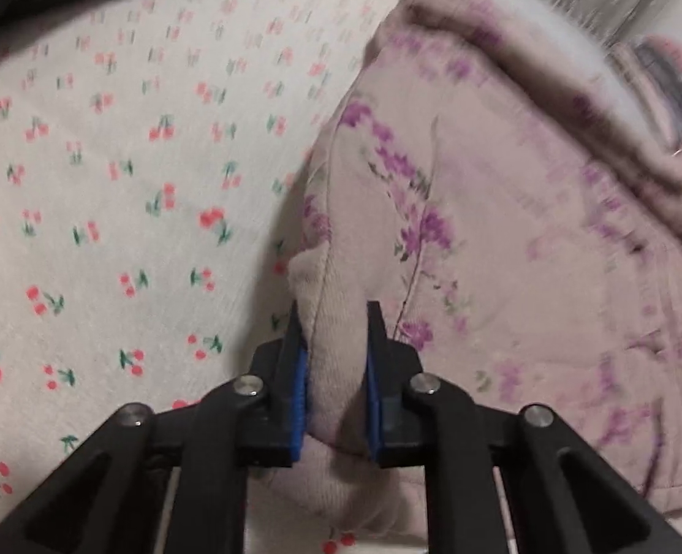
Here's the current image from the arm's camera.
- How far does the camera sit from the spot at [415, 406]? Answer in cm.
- 7.6 centimetres
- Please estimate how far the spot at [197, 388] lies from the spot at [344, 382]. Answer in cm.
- 7.3 centimetres
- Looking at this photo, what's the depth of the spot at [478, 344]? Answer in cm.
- 15.6 centimetres
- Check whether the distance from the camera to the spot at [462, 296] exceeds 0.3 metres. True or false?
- False
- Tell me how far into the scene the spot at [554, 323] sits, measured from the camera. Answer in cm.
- 18.5 centimetres
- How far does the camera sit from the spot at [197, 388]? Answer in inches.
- 5.4 inches
